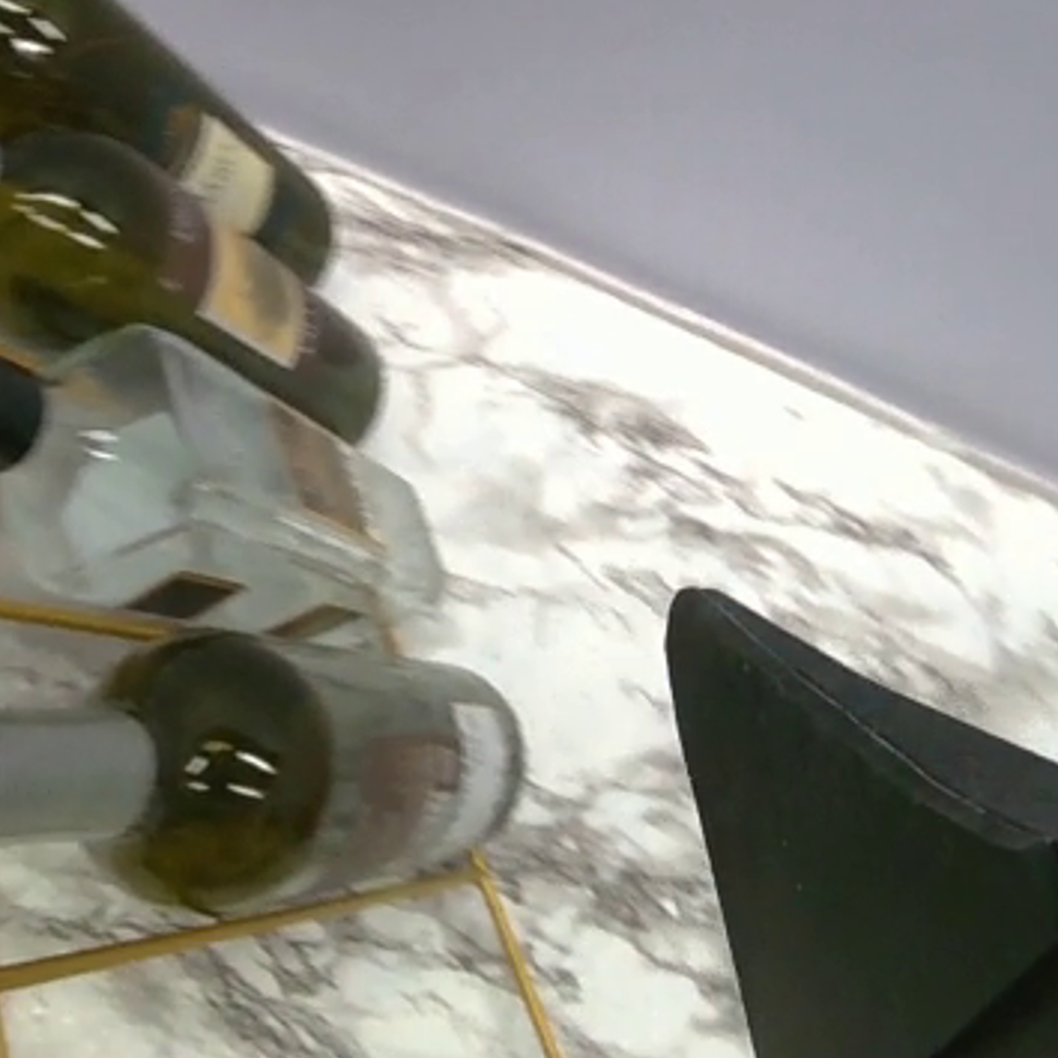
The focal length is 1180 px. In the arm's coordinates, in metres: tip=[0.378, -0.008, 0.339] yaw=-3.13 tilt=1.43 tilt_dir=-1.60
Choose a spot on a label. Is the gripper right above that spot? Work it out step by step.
Label: pixel (479, 769)
Going straight down, the gripper lands at: (165, 868)
Error right in the picture ≈ 0.111 m
Error up in the picture ≈ 0.057 m
Picture right, in the arm's axes = (cos(yaw), sin(yaw)) = (cos(-3.13), sin(-3.13)) = (-1.000, -0.012)
Picture up, in the arm's axes = (-sin(yaw), cos(yaw)) = (0.012, -1.000)
Move = error right * picture right + error up * picture up = 0.111 * (-1.000, -0.012) + 0.057 * (0.012, -1.000) = (-0.110, -0.058) m
Target = tip + move = (0.378, -0.008) + (-0.110, -0.058) = (0.268, -0.066) m
Distance to move = sqrt((-0.110)^2 + (-0.058)^2) = 0.124 m
Lined up (within 0.02 m)? 0.124 >= 0.02, so no
